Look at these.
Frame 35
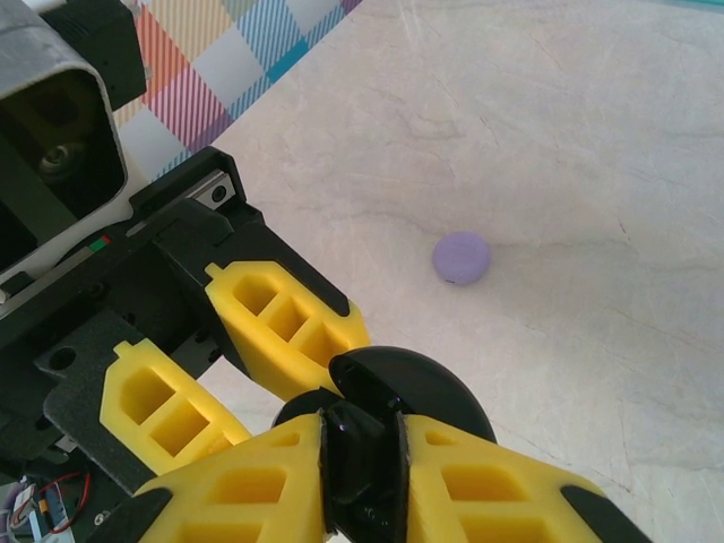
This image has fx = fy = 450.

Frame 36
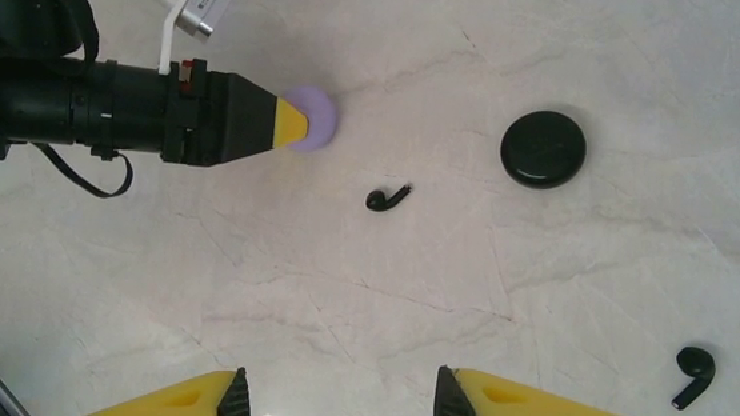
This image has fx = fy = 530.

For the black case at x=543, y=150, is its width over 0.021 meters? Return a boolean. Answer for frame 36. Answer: True
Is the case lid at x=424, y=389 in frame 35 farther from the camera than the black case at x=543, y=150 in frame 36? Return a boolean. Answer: False
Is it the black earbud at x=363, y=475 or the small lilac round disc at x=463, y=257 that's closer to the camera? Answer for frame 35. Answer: The black earbud.
